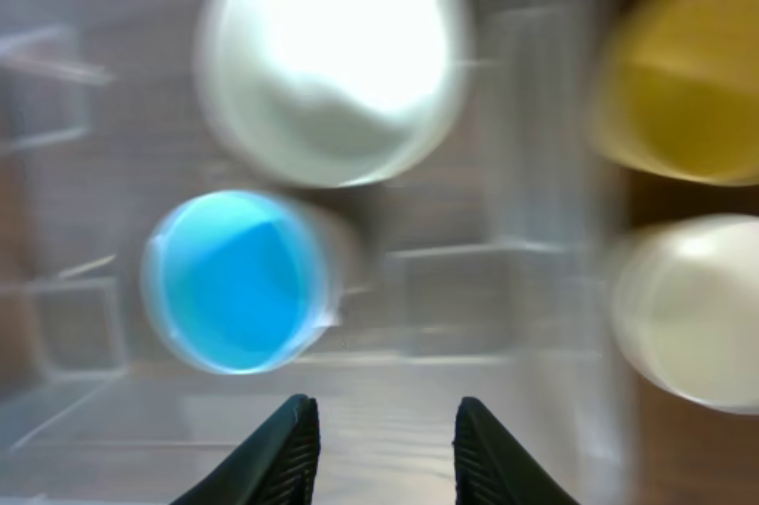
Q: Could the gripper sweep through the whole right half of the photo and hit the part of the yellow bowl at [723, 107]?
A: yes
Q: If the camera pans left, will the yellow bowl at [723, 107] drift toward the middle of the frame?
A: no
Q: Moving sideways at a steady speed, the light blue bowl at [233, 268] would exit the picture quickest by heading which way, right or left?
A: left
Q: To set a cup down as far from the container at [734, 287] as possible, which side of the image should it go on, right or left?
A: left
